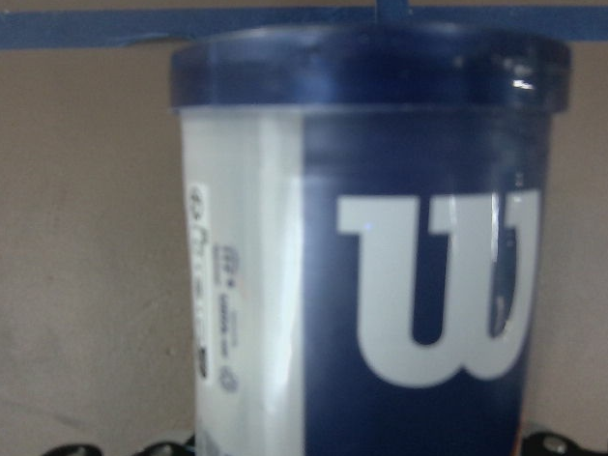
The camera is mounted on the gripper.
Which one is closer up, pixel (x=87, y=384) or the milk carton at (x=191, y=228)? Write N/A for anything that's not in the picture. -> N/A
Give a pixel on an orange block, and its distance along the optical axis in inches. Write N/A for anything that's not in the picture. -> N/A
At which pixel can you see the can, and how far away, in inches? Write N/A for anything that's not in the picture. -> (x=363, y=267), 2.5 inches
